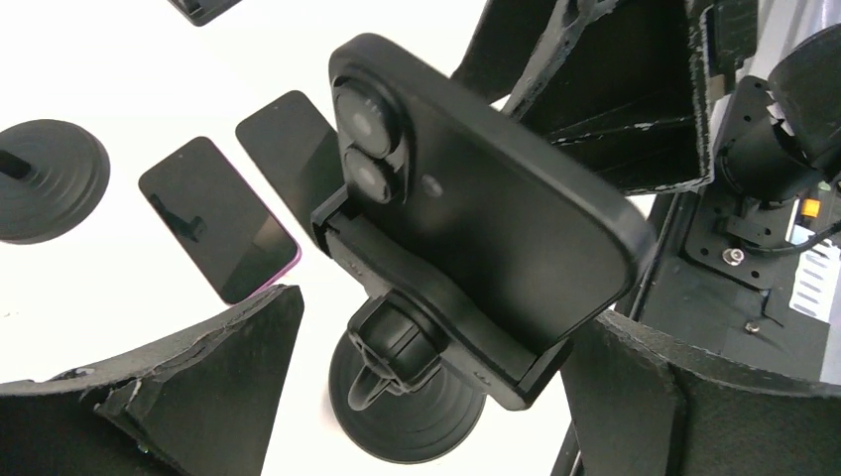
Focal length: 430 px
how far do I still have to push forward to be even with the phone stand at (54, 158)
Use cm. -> ~19.9 cm
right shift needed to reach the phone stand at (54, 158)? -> no
